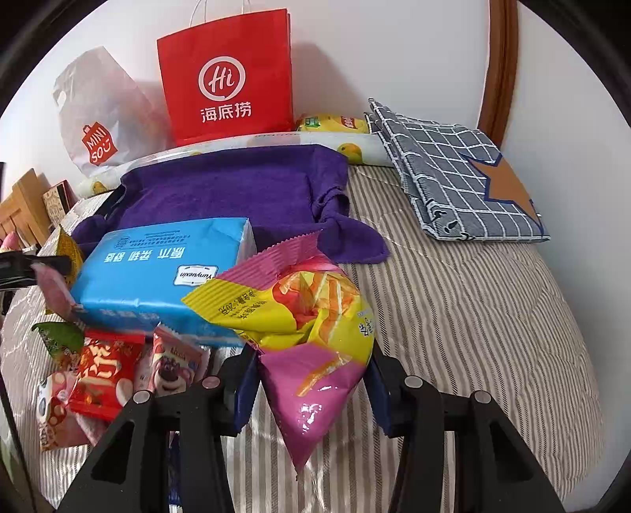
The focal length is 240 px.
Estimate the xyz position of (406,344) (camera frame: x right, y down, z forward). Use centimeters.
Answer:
(7.1, 5.2, 16.7)

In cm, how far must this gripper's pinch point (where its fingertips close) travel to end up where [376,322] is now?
7.0

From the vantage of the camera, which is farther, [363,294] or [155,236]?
[363,294]

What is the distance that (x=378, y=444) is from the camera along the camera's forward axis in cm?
12.0

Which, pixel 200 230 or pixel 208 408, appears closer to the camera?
pixel 208 408

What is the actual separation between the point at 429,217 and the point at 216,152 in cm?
31.8

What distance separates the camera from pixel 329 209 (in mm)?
214

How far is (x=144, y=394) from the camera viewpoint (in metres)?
0.061

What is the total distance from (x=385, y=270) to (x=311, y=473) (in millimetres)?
176

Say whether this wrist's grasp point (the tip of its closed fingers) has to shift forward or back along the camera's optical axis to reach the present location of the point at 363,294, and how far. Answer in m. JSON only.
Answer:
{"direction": "forward", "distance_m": 0.068}

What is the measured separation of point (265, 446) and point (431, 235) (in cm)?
25.3

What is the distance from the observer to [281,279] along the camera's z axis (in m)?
0.108

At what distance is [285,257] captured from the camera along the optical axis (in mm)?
120

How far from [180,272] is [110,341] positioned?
0.264ft

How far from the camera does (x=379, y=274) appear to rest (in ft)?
0.697

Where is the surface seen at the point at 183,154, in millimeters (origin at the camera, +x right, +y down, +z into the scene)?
(-210, -198, 323)

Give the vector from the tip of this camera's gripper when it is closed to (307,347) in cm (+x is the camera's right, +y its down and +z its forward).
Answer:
(-0.2, -1.1, -4.5)

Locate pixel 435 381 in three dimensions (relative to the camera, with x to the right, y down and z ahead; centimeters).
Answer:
(8.9, 7.6, 14.5)

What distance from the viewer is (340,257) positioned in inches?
8.58

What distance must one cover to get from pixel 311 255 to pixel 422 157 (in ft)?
0.838

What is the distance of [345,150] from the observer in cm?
33.8

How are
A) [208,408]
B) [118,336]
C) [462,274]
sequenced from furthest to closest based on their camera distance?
1. [462,274]
2. [118,336]
3. [208,408]

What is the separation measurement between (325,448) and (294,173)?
12.59 inches

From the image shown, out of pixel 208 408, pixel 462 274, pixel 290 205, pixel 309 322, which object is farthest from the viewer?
pixel 290 205

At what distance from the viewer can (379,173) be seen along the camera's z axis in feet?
1.147

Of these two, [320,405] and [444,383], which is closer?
[320,405]

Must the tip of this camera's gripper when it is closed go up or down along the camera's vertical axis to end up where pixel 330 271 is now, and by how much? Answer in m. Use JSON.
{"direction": "up", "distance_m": 0.038}
